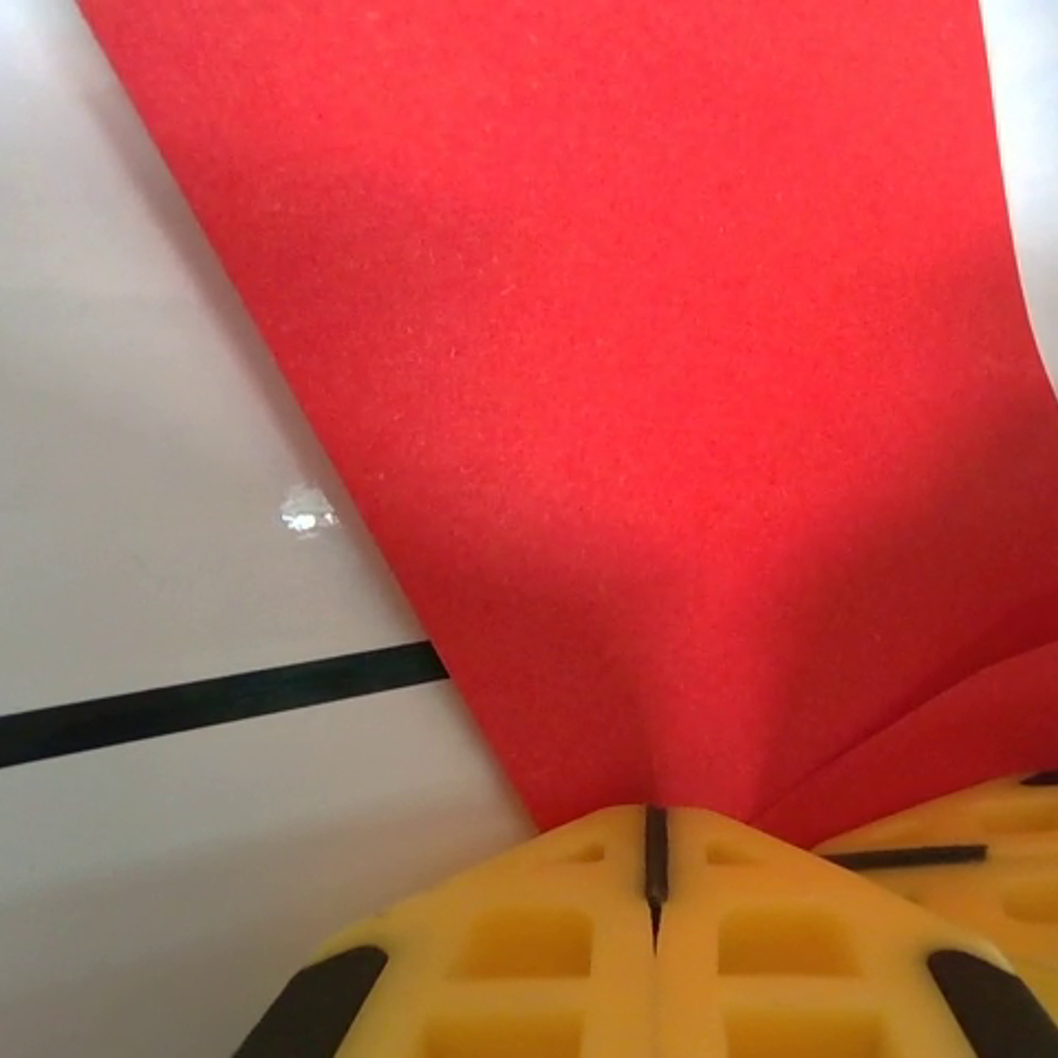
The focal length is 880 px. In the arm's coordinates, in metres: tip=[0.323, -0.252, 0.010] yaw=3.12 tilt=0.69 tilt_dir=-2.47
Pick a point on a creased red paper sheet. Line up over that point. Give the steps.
Creased red paper sheet: pixel (631, 292)
Going straight down, the gripper lands at: (644, 844)
Offset right in the picture ~ -0.003 m
Offset up in the picture ~ 0.059 m
Picture right, in the arm's axes = (cos(yaw), sin(yaw)) = (cos(3.12), sin(3.12)) = (-1.000, 0.022)
Picture up, in the arm's axes = (-sin(yaw), cos(yaw)) = (-0.022, -1.000)
Move = offset right * picture right + offset up * picture up = -0.003 * (-1.000, 0.022) + 0.059 * (-0.022, -1.000) = (0.002, -0.059) m
Target = tip + move = (0.323, -0.252) + (0.002, -0.059) = (0.325, -0.311) m
Length of the move = sqrt(0.002**2 + (-0.059)**2) = 0.059 m
Lined up already (within 0.02 m)? 0.059 >= 0.02, so no
